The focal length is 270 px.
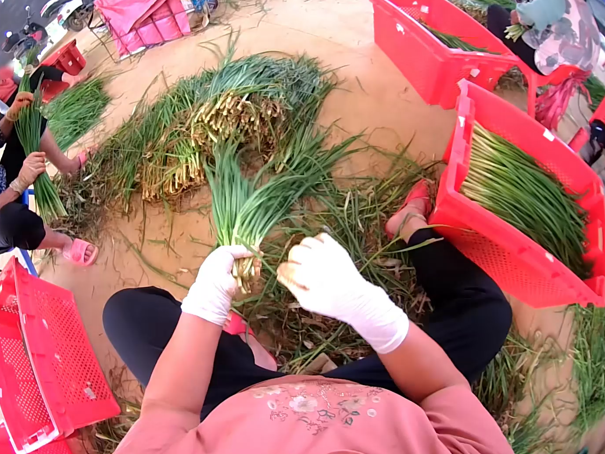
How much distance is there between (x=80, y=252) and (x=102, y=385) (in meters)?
0.515

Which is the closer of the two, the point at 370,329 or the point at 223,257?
the point at 370,329

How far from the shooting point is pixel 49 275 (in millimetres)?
775

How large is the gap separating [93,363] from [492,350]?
1098 mm

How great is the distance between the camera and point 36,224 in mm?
564

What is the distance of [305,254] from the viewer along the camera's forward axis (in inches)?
12.79

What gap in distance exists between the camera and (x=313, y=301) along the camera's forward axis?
1.035 ft

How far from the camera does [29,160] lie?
53.9cm

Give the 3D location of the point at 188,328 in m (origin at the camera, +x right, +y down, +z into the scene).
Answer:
(-0.151, 0.139, 0.324)

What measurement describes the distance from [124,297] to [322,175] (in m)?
0.646

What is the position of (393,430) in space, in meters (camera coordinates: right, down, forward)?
(0.099, 0.196, 0.199)

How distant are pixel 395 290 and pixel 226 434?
1.859ft

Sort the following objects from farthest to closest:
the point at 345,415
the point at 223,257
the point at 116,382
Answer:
the point at 116,382
the point at 223,257
the point at 345,415

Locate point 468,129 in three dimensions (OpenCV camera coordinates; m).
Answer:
(0.411, -0.232, 0.535)

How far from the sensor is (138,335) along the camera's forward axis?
37.3 centimetres

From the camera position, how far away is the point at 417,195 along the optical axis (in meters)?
0.726

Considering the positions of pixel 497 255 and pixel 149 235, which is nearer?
pixel 497 255

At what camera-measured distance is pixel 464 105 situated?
55.5 cm

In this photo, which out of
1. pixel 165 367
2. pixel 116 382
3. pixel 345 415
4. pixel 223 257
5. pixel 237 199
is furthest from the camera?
pixel 116 382

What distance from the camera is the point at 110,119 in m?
1.074

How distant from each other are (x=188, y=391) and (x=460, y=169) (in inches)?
24.68

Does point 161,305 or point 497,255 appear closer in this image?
point 161,305

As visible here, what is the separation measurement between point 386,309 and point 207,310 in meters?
0.239
